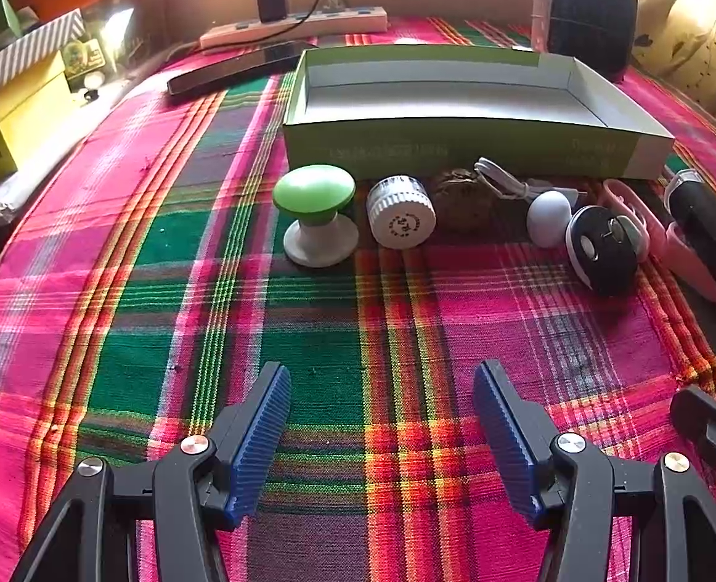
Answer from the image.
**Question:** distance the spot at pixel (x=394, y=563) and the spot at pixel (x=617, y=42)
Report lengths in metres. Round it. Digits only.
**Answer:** 0.45

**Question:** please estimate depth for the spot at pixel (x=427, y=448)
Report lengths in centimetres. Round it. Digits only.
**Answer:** 11

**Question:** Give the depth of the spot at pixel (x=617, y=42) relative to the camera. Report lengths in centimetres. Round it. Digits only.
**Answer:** 26

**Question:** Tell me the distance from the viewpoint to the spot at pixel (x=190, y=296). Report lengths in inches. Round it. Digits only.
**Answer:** 6

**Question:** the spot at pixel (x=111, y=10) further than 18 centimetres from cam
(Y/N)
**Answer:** Y

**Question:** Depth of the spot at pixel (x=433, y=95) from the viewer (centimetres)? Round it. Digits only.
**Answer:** 26

